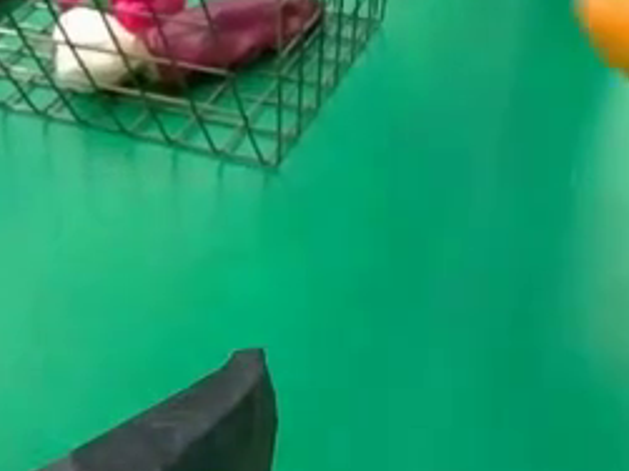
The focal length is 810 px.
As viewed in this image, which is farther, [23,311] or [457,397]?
[23,311]

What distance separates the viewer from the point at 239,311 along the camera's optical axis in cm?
36.6

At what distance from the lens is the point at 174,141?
1.498ft

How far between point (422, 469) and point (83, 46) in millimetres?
308

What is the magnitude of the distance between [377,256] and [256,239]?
5.9cm

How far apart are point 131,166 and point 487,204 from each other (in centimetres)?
18.9

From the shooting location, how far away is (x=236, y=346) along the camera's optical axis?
0.35 meters

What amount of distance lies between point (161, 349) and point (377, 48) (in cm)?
25.0

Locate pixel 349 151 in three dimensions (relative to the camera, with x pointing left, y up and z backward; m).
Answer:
(-0.020, 0.045, -0.440)

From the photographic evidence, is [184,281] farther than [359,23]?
No

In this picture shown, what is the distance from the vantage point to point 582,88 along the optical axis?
0.46 m

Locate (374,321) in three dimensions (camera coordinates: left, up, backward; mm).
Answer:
(-27, -38, -352)

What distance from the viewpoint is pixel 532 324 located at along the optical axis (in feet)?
1.12

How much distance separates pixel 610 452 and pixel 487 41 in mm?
298

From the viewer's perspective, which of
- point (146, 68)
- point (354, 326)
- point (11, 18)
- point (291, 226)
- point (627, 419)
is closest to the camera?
point (627, 419)

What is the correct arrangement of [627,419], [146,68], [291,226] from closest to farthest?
[627,419] < [291,226] < [146,68]

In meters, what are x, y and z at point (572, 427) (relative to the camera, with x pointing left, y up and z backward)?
(-0.100, -0.075, -0.303)

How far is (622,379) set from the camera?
31.6 cm

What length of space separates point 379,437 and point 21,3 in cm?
42.1

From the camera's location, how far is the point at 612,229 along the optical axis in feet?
1.24

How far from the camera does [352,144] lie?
44.4 cm

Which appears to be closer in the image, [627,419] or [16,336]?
[627,419]

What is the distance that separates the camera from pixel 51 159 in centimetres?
45.8
